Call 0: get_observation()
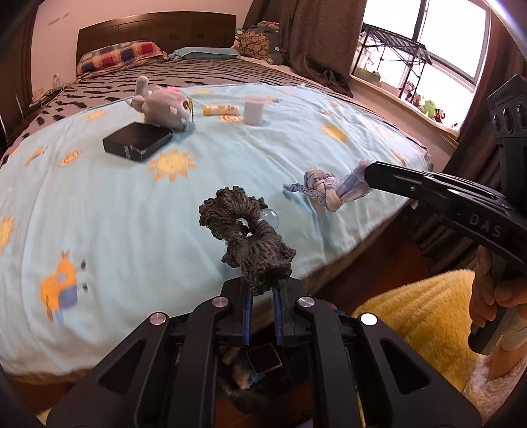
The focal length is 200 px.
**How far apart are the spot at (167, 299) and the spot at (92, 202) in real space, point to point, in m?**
0.13

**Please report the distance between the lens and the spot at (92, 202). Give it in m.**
0.16

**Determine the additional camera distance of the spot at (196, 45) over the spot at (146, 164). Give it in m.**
1.06

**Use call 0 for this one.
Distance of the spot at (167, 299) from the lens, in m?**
0.13

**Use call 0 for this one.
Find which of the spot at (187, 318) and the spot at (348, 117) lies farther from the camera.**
spot at (348, 117)

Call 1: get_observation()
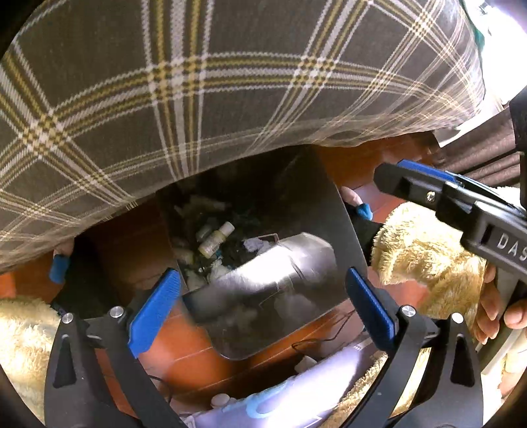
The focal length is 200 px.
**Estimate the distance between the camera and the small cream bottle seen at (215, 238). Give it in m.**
0.35

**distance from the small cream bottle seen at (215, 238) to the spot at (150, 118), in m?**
0.32

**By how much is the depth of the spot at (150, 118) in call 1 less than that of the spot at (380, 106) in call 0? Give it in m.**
0.93

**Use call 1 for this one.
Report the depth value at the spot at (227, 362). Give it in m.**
0.35

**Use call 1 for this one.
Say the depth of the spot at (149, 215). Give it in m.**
0.35

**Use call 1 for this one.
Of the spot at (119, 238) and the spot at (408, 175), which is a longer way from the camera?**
spot at (119, 238)

